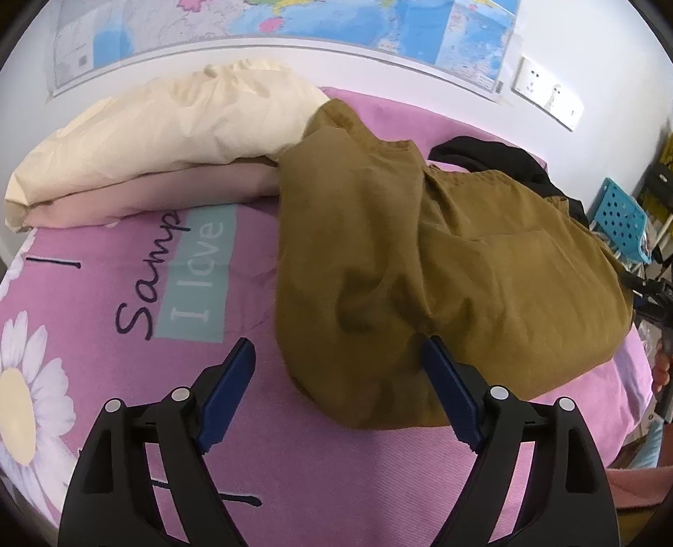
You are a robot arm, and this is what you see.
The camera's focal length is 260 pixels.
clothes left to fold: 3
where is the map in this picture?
the map is on the wall above the bed.
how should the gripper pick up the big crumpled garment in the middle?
pinch a fold and lift gently
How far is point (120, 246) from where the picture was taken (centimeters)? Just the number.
15.7
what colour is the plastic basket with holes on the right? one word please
blue
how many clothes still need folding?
3 clothes
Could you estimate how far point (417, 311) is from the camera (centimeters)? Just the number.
10.8
